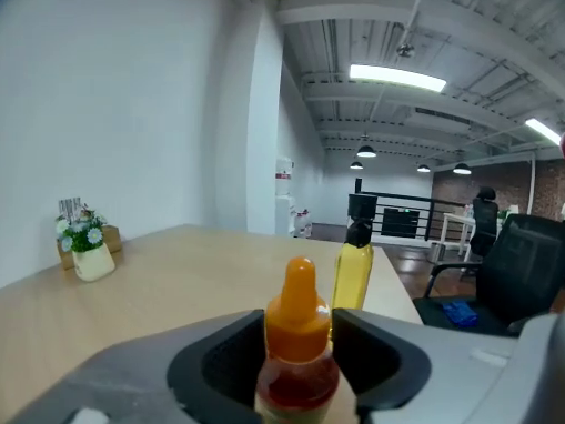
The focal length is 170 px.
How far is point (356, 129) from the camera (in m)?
3.754
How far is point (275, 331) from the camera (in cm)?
8.8
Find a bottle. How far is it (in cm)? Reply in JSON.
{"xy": [354, 259], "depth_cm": 18.8}
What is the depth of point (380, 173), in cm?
417.0
